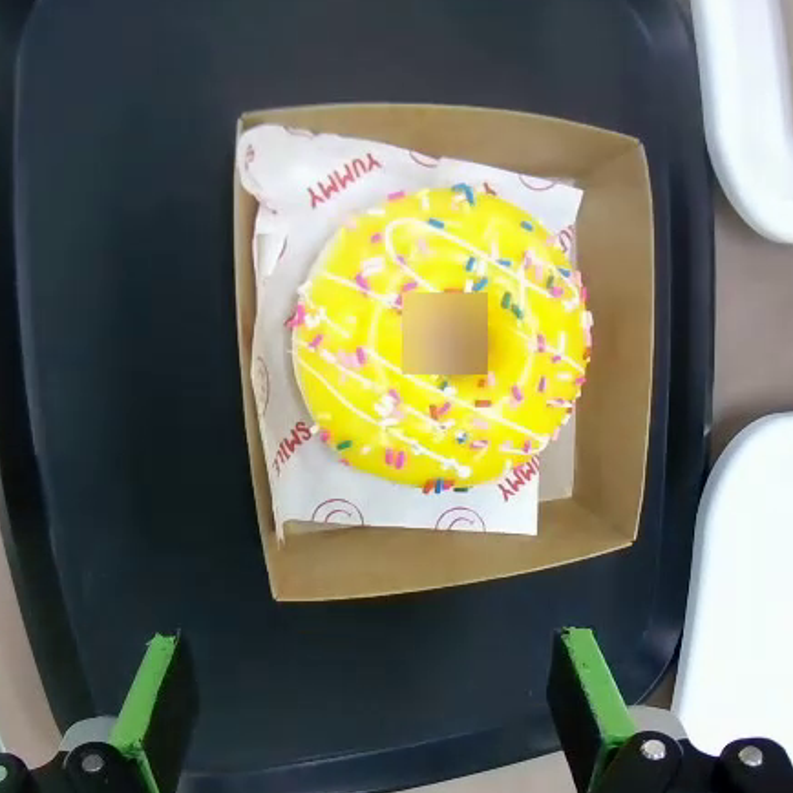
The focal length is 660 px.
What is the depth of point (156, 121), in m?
0.186
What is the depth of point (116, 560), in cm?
21.2
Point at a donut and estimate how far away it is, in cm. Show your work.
Location: (433, 433)
Edge pixels: (387, 477), (494, 197)
Span in pixels = sqrt((494 - 387)^2 + (477 - 197)^2) = 300 px
Physical span: about 8.9 cm
Distance = focal length * physical span / span in pixels = 660 * 8.9 / 300 = 19.6 cm
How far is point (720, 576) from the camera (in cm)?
26.7
